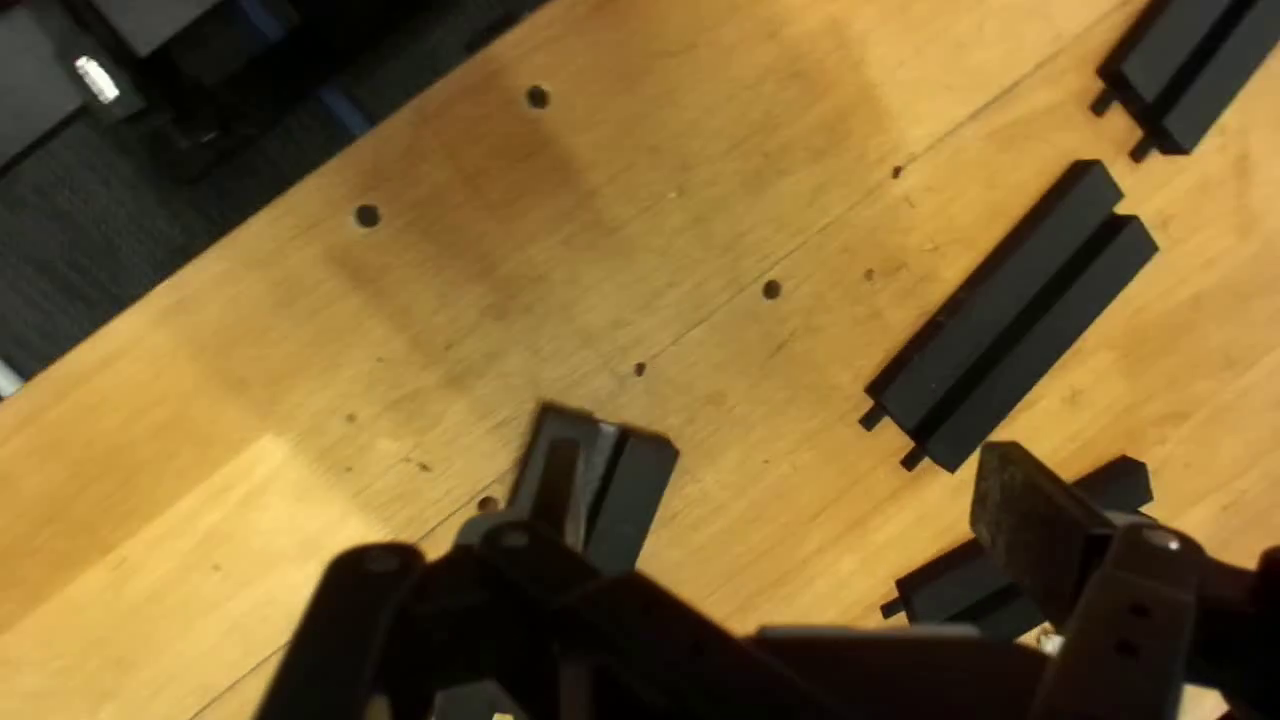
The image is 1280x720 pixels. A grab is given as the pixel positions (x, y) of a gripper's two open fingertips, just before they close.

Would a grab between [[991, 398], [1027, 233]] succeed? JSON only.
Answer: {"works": false, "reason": "too_narrow"}

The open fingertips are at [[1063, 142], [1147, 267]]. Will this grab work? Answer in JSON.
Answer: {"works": false, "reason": "off_balance"}

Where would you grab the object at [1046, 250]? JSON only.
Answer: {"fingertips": [[927, 295], [1009, 422]]}

